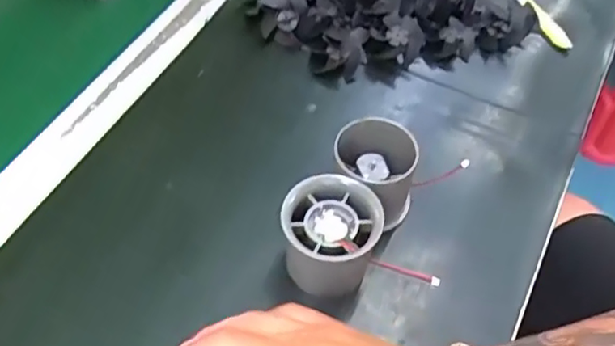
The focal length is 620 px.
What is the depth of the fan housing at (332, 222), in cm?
36.5
